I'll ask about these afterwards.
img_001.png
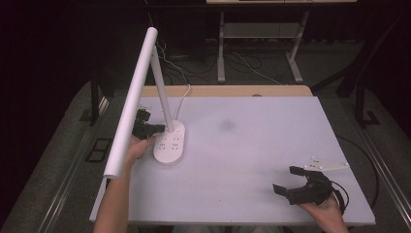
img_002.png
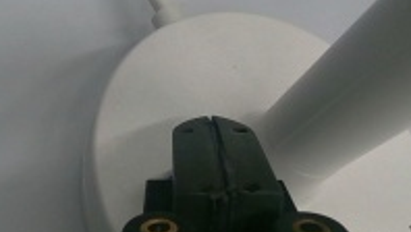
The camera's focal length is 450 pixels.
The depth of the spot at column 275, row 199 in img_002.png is 3.0 inches.
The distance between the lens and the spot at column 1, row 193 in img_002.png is 4.9 inches.
